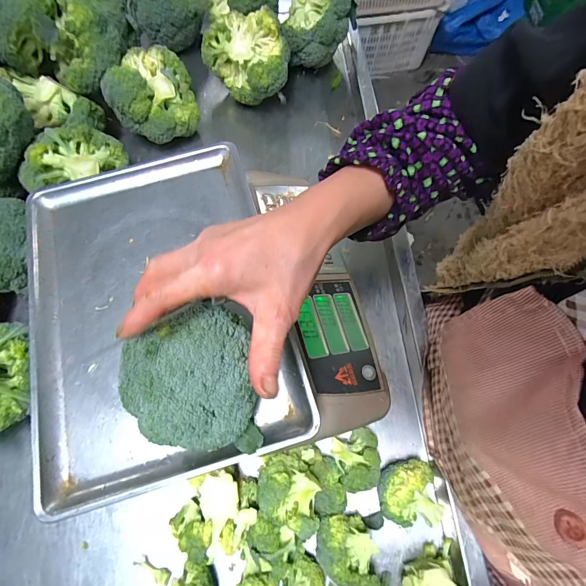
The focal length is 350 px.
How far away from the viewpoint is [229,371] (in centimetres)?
25.8

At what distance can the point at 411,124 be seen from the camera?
0.247m

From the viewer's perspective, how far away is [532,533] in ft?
0.650

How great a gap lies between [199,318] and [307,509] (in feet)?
0.740

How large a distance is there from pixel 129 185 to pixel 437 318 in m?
0.384

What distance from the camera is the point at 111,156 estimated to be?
479 mm

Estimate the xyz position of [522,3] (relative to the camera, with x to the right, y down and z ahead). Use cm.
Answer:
(99.3, -125.2, 152.1)

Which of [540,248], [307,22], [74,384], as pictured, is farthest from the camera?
[307,22]

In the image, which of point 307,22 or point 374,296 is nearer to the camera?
point 374,296

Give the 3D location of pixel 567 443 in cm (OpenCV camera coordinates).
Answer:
(12.0, 6.6, 15.4)

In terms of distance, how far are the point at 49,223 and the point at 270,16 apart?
42.0 cm

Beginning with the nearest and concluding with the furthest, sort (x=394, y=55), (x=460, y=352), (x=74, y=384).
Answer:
1. (x=460, y=352)
2. (x=74, y=384)
3. (x=394, y=55)

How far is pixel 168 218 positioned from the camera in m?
0.396

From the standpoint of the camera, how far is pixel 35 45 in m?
0.488

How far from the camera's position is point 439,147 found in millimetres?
260

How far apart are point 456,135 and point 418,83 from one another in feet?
5.263

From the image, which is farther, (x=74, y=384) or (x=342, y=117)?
(x=342, y=117)

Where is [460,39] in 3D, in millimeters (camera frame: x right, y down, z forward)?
(749, -1133, 1575)

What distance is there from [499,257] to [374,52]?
159.9cm

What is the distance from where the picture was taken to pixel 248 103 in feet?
1.871

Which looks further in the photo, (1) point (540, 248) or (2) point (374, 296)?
(2) point (374, 296)

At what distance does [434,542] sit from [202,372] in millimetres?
324

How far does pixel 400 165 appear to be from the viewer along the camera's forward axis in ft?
0.810
